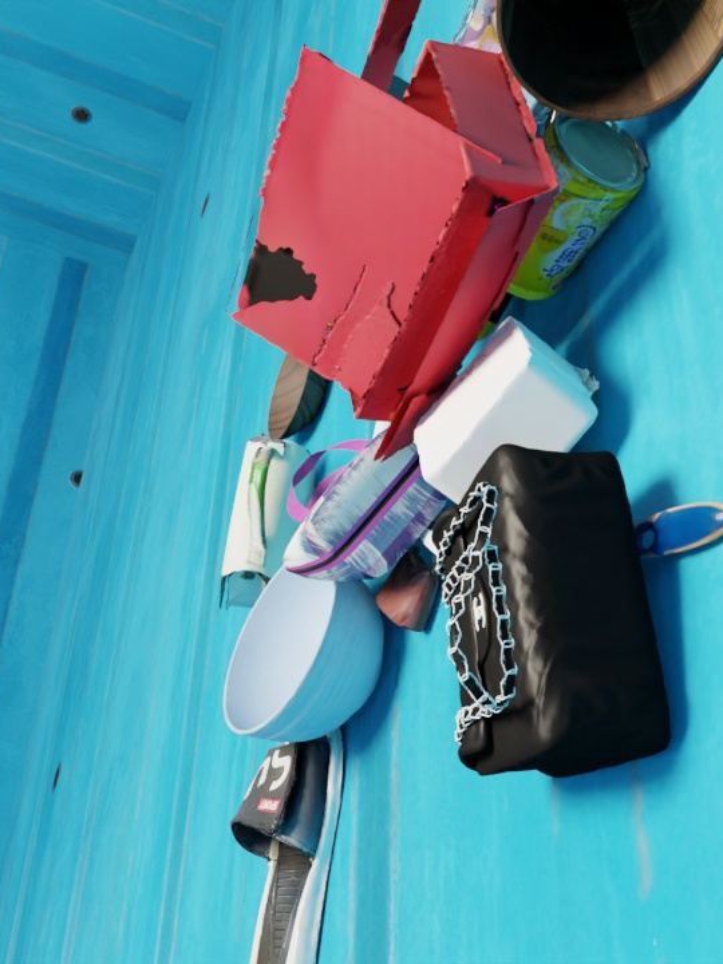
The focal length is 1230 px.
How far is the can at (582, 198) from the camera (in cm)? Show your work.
Edge pixels: (576, 118), (535, 300)
Real size ≈ 11.5 cm
Apparent size = √((576 − 535)² + (300 − 118)²) = 187 px
Distance = focal length × real size / apparent size = 1230 × 11.5 / 187 = 75.6 cm
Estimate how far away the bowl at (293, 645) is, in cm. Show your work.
Edge pixels: (283, 567), (283, 742)
Real size ≈ 12.9 cm
Apparent size = 742 − 567 = 175 px
Distance = focal length × real size / apparent size = 1230 × 12.9 / 175 = 90.7 cm
